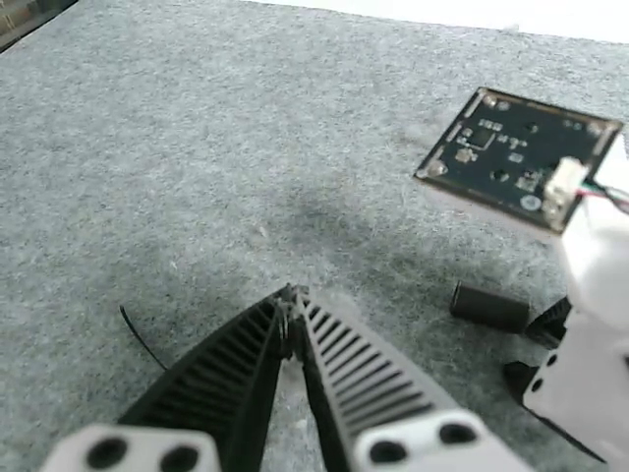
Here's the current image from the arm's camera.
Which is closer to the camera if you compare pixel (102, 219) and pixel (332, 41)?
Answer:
pixel (102, 219)
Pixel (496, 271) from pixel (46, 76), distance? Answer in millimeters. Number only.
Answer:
411
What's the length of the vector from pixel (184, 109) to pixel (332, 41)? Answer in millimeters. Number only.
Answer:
150
